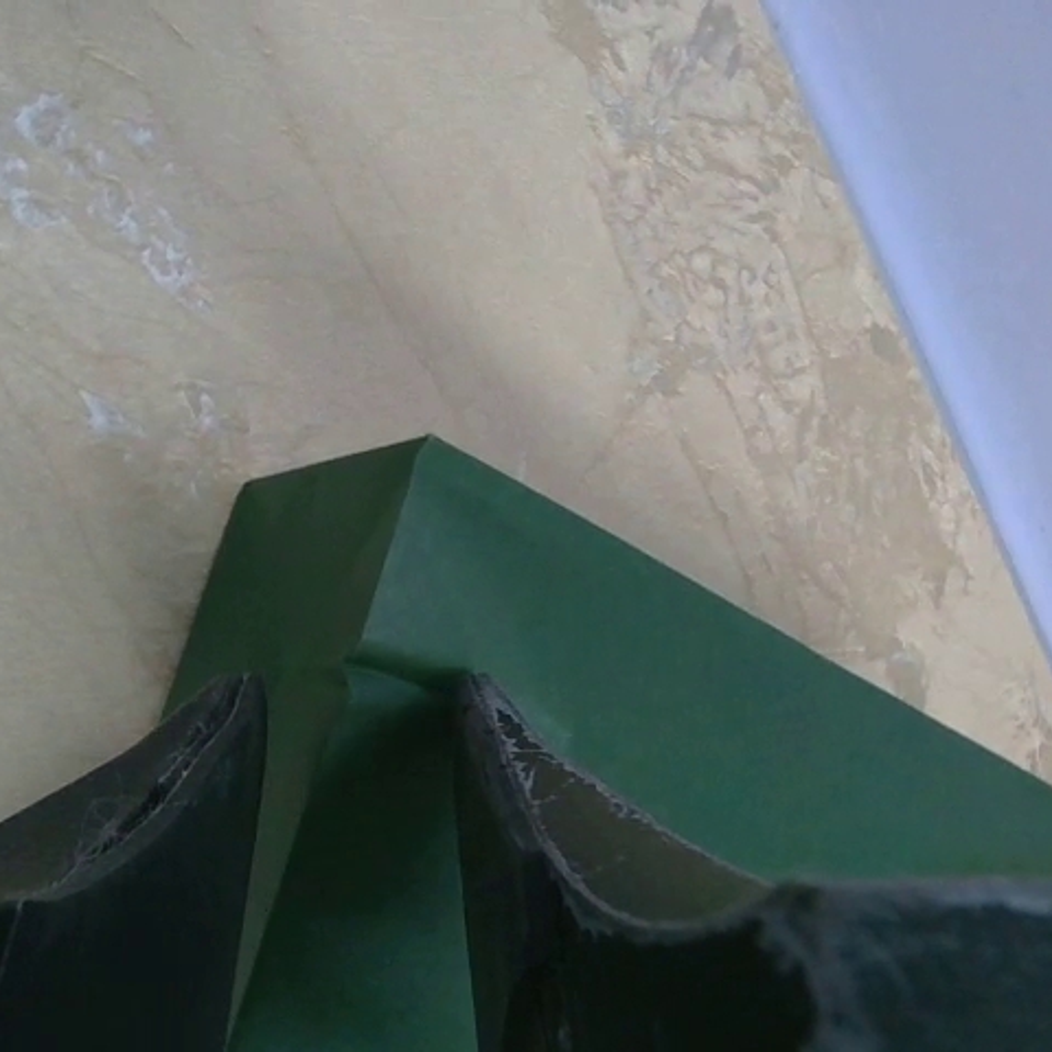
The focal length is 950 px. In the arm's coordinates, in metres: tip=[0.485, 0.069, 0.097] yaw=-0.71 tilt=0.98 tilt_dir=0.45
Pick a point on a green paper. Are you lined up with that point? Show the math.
Green paper: pixel (406, 575)
Where the gripper would land if lowered straight down: (356, 688)
Error right in the image ≈ 0.007 m
Error up in the image ≈ 0.018 m
Image right, in the arm's axes = (cos(yaw), sin(yaw)) = (cos(-0.71), sin(-0.71)) = (0.758, -0.652)
Image up, in the arm's axes = (-sin(yaw), cos(yaw)) = (0.652, 0.758)
Move = error right × image right + error up × image up = 0.007 × (0.758, -0.652) + 0.018 × (0.652, 0.758) = (0.017, 0.009) m
Goal = tip + move = (0.485, 0.069) + (0.017, 0.009) = (0.502, 0.078) m
Length of the move = √(0.017² + 0.009²) = 0.019 m
Lined up (within 0.02 m)? 0.019 < 0.02, so yes
